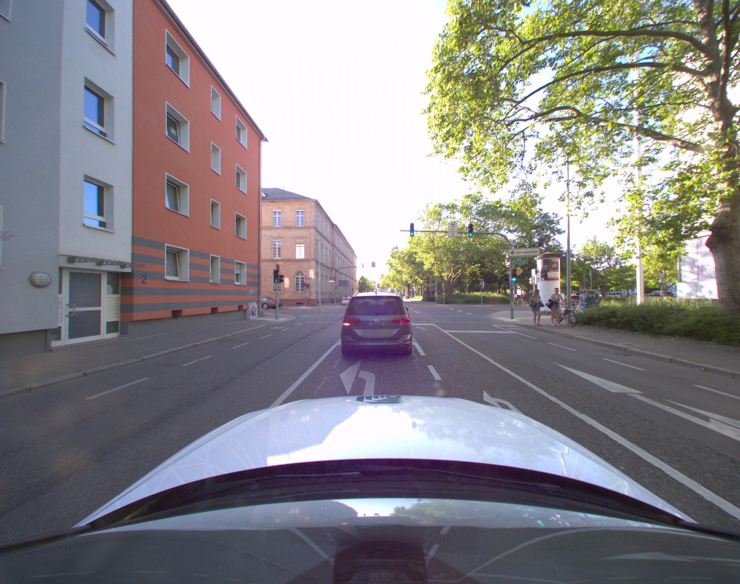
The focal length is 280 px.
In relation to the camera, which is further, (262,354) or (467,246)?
(467,246)

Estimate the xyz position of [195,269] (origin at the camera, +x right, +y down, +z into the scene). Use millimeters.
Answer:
(-7959, -920, 12288)

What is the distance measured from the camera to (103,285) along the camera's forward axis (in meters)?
8.71

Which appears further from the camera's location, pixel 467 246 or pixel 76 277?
pixel 467 246

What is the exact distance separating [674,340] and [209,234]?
59.8 feet

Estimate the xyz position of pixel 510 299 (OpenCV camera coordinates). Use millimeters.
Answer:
(18927, 1276, 38793)

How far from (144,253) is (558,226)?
43791 mm

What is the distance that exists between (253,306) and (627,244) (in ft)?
66.1

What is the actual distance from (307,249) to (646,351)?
33.2 meters

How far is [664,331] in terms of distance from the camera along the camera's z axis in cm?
891

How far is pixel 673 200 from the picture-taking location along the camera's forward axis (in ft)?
30.5

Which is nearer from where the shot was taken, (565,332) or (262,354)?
(262,354)

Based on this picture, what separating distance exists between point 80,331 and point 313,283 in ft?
90.2

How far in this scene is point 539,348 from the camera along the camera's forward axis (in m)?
8.05

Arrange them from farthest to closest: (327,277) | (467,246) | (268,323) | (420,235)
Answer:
(327,277)
(420,235)
(467,246)
(268,323)

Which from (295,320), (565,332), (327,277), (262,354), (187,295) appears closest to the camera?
(262,354)

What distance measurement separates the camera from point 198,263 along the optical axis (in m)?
12.6

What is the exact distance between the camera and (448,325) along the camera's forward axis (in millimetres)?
13760

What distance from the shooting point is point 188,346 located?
854 cm

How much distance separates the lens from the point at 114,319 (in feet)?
29.8

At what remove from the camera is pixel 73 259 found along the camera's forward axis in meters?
7.41

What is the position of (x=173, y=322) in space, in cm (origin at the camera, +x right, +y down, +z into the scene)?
(-821, 128, 1125)

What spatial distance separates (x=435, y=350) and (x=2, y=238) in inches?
407
